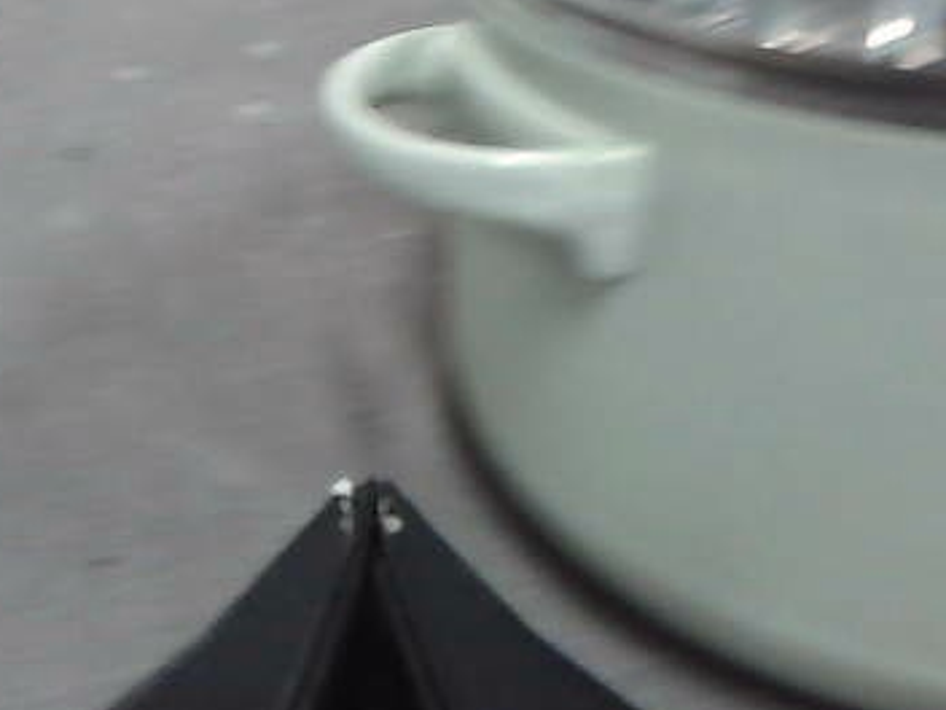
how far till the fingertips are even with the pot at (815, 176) about 6.1 cm
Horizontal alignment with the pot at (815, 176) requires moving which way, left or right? right
